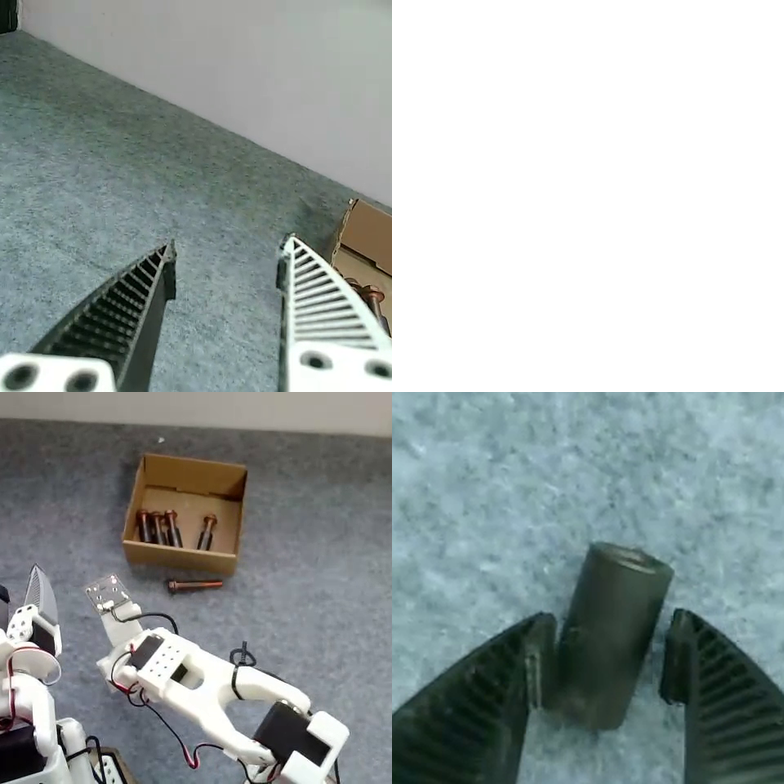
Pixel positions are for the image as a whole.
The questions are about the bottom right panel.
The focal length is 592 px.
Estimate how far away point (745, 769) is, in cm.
8.3
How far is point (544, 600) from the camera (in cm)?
13.0
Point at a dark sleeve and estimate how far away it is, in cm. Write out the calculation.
Position in the image: (617, 582)
Edges: (564, 621), (647, 650)
Span in the image = √((647 − 564)² + (650 − 621)²) = 88 px
Actual span ≈ 1.7 cm
Depth = focal length × actual span ÷ span in the image = 592 × 1.7 ÷ 88 = 11.4 cm
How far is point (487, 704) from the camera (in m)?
0.095
